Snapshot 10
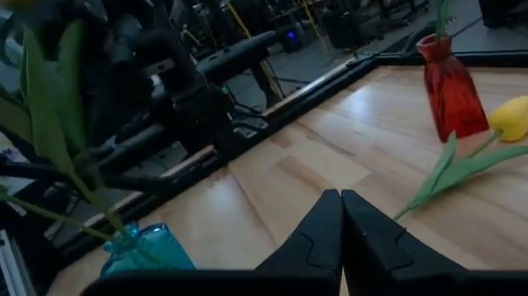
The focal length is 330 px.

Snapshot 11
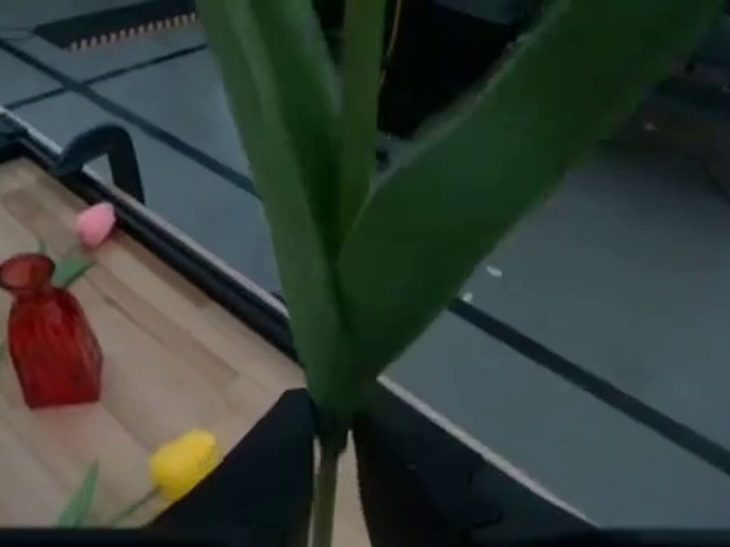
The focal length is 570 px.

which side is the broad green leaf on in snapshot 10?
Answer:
left
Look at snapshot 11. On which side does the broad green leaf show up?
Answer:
right
